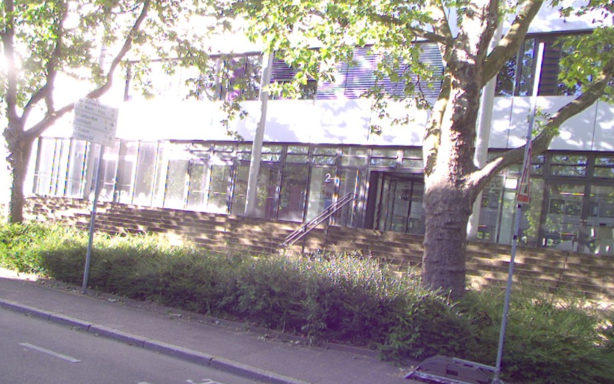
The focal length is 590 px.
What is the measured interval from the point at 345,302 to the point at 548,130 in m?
3.95

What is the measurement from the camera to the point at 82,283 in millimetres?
11343

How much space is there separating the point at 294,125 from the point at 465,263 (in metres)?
16.3

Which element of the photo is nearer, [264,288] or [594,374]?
[594,374]

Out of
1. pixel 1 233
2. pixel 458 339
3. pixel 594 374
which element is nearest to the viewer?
pixel 594 374

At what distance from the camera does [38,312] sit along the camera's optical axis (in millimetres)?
8918

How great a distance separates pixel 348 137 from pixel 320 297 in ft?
49.0

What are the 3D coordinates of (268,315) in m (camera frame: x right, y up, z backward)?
(-0.63, -1.91, -9.42)

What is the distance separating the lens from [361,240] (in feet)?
57.2

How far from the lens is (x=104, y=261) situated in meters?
11.3

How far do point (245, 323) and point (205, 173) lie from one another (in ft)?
73.8

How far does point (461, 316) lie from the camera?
319 inches

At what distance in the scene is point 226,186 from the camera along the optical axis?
103 ft

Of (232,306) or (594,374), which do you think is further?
(232,306)

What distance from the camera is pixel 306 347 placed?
8.60 m

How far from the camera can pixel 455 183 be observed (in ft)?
29.0

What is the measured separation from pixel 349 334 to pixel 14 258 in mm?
7792

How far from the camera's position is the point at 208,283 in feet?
33.5

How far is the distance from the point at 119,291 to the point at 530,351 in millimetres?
7130

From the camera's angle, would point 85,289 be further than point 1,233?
No

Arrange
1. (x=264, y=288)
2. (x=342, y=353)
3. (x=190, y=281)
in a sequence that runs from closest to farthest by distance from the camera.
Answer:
1. (x=342, y=353)
2. (x=264, y=288)
3. (x=190, y=281)

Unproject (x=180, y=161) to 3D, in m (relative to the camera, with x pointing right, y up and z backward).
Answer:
(-6.08, 1.38, -28.27)

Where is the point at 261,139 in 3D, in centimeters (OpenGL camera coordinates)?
(-159, 174, -2063)
